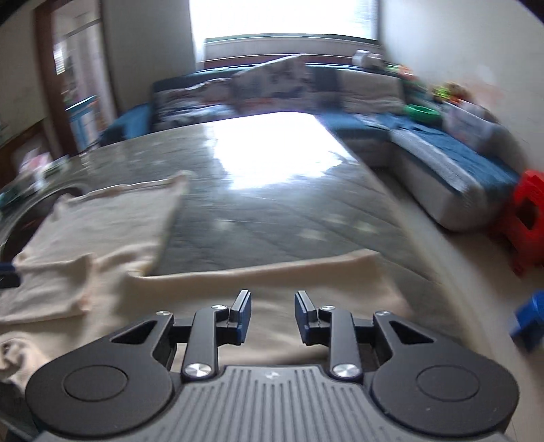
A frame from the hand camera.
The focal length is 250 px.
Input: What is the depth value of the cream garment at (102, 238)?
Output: approximately 26.8 centimetres
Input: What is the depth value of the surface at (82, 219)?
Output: approximately 30.6 centimetres
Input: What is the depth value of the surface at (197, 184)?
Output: approximately 35.5 centimetres
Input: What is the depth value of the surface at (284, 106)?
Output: approximately 178.7 centimetres
